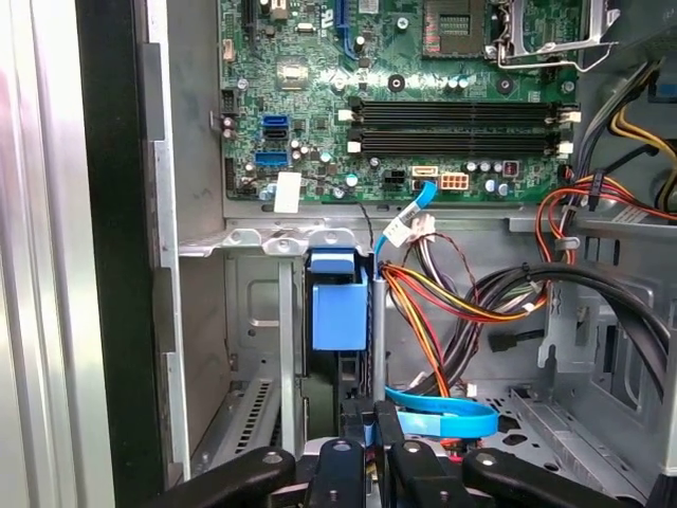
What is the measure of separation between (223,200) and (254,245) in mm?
159

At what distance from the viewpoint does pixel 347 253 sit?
161 mm

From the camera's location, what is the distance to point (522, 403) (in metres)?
0.30

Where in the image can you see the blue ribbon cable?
(439, 413)

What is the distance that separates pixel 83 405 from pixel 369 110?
32.5 centimetres

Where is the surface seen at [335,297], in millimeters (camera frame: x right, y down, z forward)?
(-1, 15, 165)

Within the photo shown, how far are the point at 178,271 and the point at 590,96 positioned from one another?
1.019 feet

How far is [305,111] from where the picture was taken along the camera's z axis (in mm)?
293

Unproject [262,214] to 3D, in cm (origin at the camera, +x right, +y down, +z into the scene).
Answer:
(-5.6, -3.4, 31.0)

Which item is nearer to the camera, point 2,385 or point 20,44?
point 20,44

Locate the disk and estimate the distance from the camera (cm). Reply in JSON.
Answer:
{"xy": [336, 318], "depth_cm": 16.6}

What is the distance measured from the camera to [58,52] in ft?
0.99

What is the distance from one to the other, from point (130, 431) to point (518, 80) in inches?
12.22

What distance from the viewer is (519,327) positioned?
330 millimetres

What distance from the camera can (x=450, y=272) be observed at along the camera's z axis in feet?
1.05

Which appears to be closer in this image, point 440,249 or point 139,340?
point 139,340

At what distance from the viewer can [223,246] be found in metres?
0.16

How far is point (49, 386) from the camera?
0.34m

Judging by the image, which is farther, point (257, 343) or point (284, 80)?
point (257, 343)
